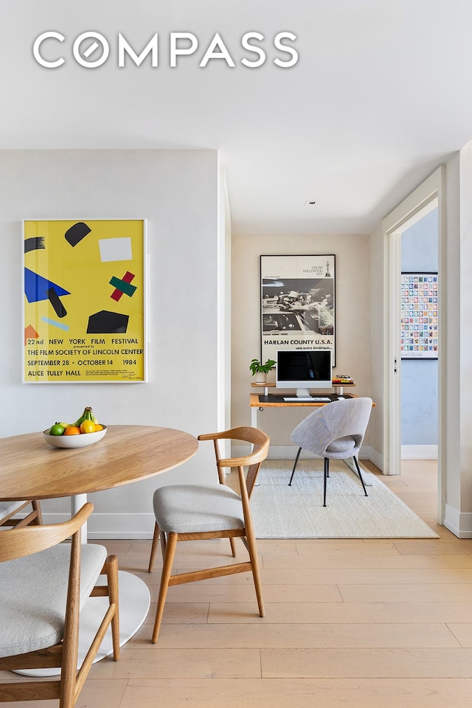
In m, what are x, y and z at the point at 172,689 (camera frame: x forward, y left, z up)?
(1.55, 0.22, -1.17)

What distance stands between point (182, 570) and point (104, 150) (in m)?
2.51

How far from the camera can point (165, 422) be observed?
2.81 m

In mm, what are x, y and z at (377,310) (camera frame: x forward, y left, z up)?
(4441, -1405, 437)

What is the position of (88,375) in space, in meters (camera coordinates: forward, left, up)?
(2.76, 0.92, -0.13)

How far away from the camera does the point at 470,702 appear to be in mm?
1490

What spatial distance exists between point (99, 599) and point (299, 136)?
104 inches

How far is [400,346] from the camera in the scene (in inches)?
163

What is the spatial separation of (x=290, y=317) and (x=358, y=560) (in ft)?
8.99

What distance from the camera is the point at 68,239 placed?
275 centimetres

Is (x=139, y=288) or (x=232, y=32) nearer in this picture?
(x=232, y=32)

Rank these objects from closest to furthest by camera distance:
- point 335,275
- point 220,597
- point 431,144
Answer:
1. point 220,597
2. point 431,144
3. point 335,275

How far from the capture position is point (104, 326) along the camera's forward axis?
276 cm

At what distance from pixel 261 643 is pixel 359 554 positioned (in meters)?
0.99

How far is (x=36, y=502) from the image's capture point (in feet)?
7.75

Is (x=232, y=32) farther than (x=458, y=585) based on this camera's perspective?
No

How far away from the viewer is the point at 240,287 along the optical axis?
4.78 metres

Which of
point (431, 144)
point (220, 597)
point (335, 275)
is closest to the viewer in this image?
point (220, 597)

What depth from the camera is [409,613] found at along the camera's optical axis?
6.56ft

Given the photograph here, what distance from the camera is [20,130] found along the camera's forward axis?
8.29 feet

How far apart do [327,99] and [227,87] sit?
0.50 metres

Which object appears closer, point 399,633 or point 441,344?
point 399,633

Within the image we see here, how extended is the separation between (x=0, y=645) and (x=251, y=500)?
2475 mm
